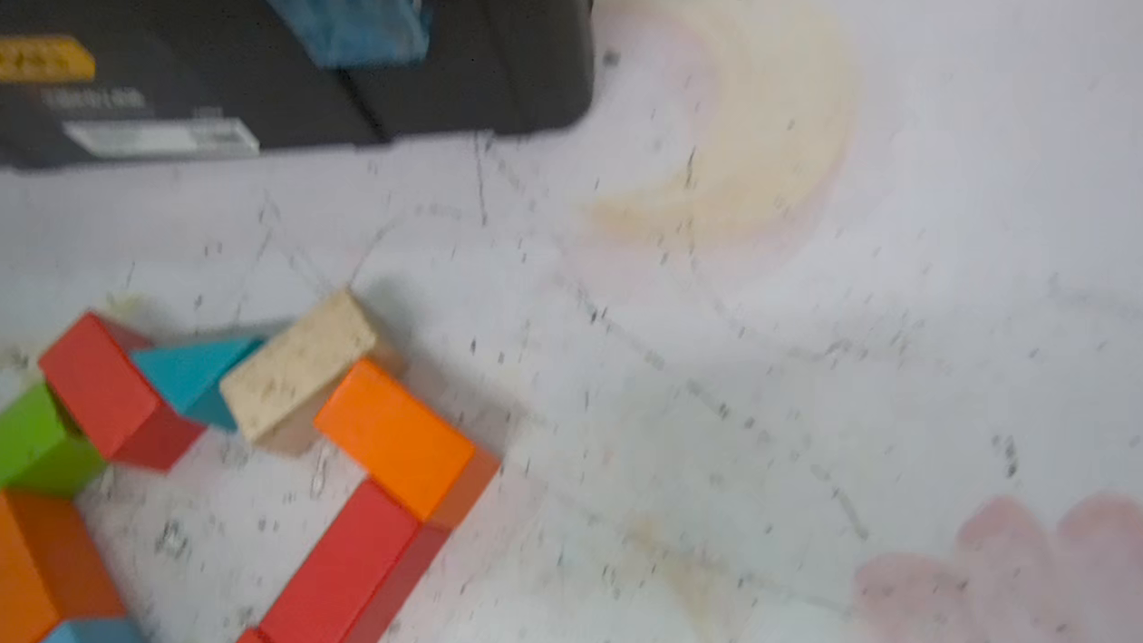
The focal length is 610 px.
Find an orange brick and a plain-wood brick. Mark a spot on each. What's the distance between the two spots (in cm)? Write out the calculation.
Orange brick: at (395, 441), depth ≈ 22.0 cm
Plain-wood brick: at (300, 373), depth ≈ 23.3 cm
Offset in the image plane ≈ 4.7 cm
Depth offset = 23.3 − 22.0 = 1.3 cm
Straight-line distance = √(offset in the image plane² + depth offset²) = √(4.7² + 1.3²) = 4.9 cm
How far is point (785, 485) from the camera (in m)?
0.23
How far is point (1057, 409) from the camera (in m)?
0.22
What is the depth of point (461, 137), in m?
0.29
